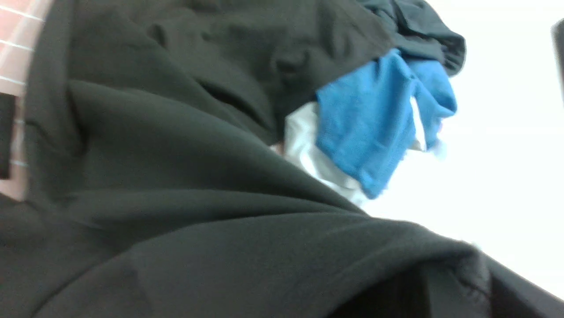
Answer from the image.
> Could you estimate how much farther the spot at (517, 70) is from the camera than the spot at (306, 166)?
The spot at (517, 70) sits 22.8 centimetres further back.
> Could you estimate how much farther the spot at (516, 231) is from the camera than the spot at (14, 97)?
The spot at (516, 231) sits 15.0 centimetres further back.
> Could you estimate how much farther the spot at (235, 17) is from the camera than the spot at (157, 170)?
The spot at (235, 17) sits 16.0 centimetres further back.
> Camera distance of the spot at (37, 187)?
31.6 centimetres or so.
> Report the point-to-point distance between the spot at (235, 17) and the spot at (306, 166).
The distance is about 20.3 centimetres.
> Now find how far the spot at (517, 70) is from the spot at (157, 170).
The distance is about 60.6 centimetres.
